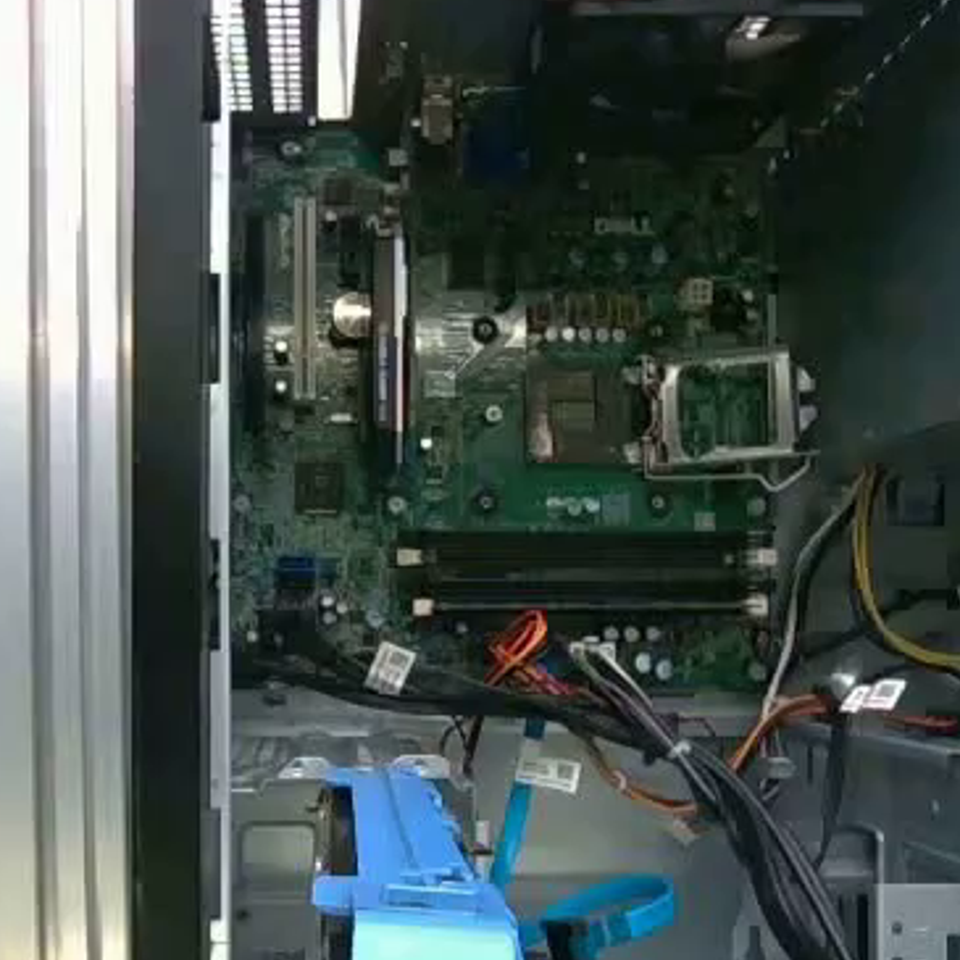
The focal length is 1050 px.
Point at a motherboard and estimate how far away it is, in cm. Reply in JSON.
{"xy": [514, 393], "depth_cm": 45.3}
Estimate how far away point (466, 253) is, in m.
0.46
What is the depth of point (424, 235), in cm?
45.5
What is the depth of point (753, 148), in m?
0.46
